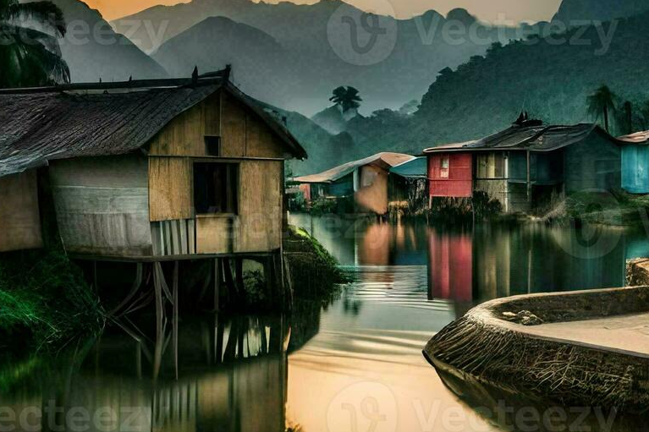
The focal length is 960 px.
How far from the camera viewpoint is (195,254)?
22.6 m

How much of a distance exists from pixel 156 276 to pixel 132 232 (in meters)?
1.11

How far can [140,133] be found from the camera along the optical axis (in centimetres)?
2150

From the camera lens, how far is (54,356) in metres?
19.9

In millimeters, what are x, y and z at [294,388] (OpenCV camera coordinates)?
(-552, 3169, 17714)

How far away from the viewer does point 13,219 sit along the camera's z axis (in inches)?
887

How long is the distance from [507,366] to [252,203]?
396 inches

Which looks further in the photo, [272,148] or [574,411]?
[272,148]

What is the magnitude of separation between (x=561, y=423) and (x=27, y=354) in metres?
11.2

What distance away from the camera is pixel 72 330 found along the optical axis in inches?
856

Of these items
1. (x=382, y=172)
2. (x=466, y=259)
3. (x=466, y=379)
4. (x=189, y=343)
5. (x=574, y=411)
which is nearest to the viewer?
(x=574, y=411)

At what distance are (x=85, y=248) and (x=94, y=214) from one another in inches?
33.5

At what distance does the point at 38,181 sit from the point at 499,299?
11288 mm

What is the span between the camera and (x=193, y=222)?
22.5 meters

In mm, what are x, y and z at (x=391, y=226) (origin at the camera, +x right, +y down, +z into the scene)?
(4057, 668, 58211)

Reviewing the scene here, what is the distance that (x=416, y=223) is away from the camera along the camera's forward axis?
59.7 m

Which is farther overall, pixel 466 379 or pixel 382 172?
pixel 382 172

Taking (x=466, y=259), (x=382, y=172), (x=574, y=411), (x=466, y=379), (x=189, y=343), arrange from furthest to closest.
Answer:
(x=382, y=172), (x=466, y=259), (x=189, y=343), (x=466, y=379), (x=574, y=411)

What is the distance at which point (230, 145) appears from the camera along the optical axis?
2344cm

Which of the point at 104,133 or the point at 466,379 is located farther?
the point at 104,133

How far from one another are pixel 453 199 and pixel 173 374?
41.9 meters

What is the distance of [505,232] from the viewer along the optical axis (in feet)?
166

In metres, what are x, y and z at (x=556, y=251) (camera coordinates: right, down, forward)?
(9.86, 1.50, 40.28)
